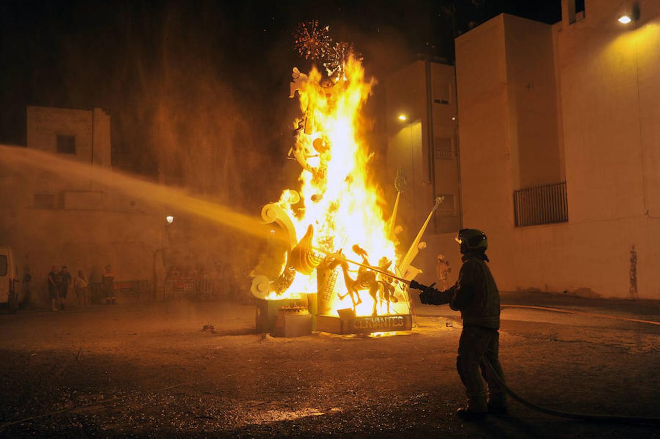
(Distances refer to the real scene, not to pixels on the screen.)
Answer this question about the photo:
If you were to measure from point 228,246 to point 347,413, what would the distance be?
26.8 metres

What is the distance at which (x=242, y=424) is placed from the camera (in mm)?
5043

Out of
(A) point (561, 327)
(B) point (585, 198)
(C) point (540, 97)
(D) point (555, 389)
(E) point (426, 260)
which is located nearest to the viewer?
(D) point (555, 389)

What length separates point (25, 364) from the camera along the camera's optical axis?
8547mm

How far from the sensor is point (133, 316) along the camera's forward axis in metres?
17.0

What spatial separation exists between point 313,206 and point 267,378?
239 inches

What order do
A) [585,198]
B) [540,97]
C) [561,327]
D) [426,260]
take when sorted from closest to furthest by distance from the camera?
[561,327], [585,198], [540,97], [426,260]

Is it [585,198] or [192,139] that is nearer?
[585,198]

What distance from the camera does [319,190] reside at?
41.9 ft

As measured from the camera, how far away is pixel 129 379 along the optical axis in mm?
7215

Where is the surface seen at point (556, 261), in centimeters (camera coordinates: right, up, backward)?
(870, -160, -2056)

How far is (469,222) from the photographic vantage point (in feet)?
81.9

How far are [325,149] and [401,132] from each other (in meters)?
19.7

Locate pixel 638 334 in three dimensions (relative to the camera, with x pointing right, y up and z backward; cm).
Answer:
(578, -215, -1003)

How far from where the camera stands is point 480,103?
24.1m

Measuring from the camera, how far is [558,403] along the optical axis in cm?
550

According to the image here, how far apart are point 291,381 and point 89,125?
26.2 m

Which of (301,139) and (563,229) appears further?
(563,229)

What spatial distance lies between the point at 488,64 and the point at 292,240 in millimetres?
16013

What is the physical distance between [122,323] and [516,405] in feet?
39.9

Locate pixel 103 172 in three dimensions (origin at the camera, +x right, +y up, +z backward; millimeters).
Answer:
(-12181, 2531, -28781)

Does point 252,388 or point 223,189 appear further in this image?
point 223,189

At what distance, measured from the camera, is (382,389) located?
20.4 ft
